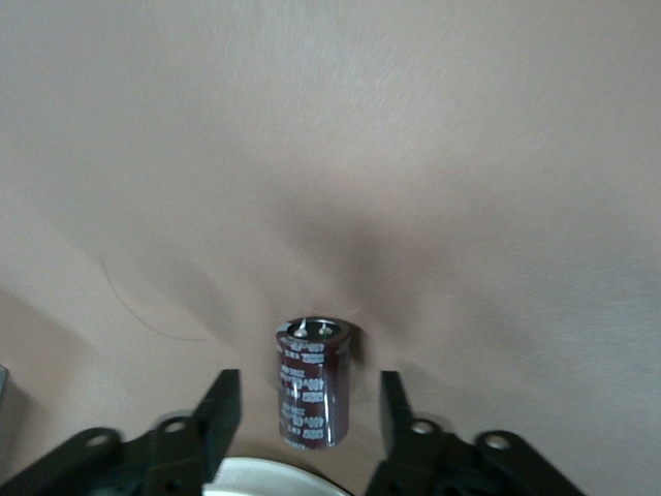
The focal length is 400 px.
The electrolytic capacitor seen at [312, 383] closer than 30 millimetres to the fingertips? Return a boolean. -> true
